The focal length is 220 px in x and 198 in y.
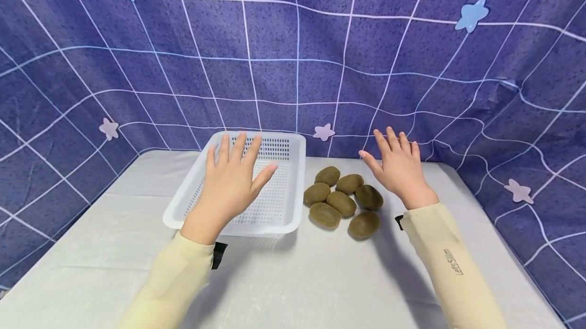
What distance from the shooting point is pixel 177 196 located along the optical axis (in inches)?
17.92

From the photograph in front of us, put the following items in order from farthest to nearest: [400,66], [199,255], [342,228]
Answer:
[342,228] → [400,66] → [199,255]

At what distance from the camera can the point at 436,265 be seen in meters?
0.31

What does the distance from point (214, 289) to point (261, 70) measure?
503 mm

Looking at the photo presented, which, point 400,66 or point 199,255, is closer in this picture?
point 199,255

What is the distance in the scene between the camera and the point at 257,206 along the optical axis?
57.0 cm

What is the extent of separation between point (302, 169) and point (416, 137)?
0.34 metres

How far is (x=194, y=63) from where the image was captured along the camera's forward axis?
494 mm

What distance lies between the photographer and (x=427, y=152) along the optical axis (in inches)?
26.17

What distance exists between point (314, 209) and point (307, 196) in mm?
51

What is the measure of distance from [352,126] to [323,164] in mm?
152

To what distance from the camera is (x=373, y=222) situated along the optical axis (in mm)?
486

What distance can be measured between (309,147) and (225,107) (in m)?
0.27

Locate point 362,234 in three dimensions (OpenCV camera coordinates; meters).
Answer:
(0.150, 0.167, 0.478)

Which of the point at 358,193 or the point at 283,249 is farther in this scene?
the point at 358,193

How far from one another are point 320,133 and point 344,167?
14.1 centimetres

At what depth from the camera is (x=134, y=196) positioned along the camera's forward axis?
0.60 m

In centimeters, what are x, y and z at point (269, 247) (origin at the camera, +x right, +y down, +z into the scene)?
(-5.0, 20.0, 48.4)

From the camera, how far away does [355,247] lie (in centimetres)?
48.8

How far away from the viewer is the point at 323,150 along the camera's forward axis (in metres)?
0.70

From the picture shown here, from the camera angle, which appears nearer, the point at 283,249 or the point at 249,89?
the point at 283,249

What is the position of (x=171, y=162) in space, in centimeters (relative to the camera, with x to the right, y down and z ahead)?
(-38.9, -0.8, 72.9)

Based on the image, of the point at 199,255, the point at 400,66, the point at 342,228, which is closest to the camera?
the point at 199,255
